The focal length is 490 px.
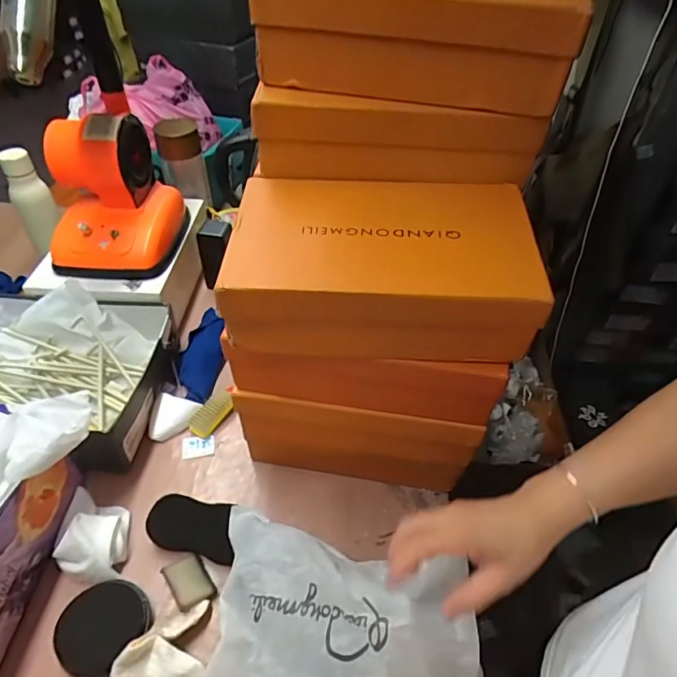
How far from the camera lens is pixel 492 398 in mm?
493

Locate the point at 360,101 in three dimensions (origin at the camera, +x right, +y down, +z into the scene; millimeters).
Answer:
(21, -231, 476)

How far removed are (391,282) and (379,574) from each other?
0.329 meters

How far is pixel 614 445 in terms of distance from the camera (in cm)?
41.8

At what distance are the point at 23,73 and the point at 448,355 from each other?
57.5 centimetres

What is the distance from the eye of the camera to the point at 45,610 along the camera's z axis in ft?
1.822

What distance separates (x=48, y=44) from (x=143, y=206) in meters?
0.268

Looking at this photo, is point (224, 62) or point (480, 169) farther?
point (224, 62)

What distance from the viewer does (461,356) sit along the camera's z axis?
1.538 ft

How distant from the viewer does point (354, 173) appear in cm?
51.3

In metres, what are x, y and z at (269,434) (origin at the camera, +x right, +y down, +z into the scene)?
(-0.088, 0.121, 0.615)

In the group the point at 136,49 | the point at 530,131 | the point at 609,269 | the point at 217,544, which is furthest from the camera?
the point at 136,49

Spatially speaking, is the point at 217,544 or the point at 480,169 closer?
the point at 480,169

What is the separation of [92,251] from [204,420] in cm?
32.6

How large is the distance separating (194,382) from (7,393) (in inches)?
10.35

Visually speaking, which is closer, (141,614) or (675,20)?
(141,614)

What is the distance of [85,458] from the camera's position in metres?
0.655

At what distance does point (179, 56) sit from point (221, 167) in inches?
17.43

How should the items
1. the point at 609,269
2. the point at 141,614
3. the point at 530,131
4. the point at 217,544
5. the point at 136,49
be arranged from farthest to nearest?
1. the point at 136,49
2. the point at 609,269
3. the point at 217,544
4. the point at 141,614
5. the point at 530,131

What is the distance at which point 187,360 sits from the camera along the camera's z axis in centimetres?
76.8

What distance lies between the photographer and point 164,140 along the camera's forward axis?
88.3cm

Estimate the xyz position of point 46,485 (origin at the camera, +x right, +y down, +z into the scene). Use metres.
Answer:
(-0.348, 0.175, 0.580)

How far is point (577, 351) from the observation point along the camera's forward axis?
1294mm
